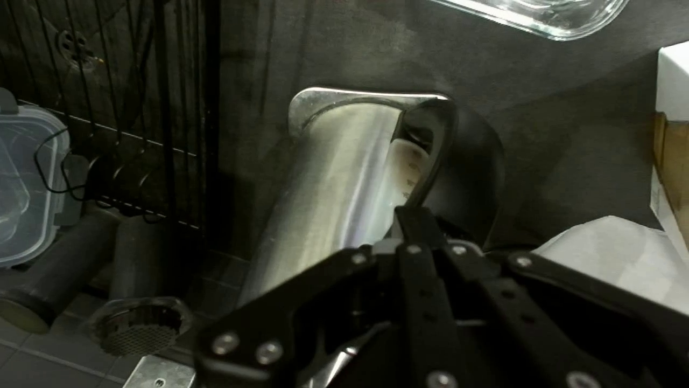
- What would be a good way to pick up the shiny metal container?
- Grip it by its black handle.
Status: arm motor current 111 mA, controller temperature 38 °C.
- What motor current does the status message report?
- The arm motor current is 111 mA.
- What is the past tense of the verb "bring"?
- The past tense of "bring" is "brought".
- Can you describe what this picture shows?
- A black gripper reaches toward a shiny metal container with a black handle on a dark surface, with a black wire rack and clear containers nearby.
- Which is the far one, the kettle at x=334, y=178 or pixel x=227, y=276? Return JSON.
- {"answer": "pixel x=227, y=276"}
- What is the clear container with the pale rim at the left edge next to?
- A black wire rack.
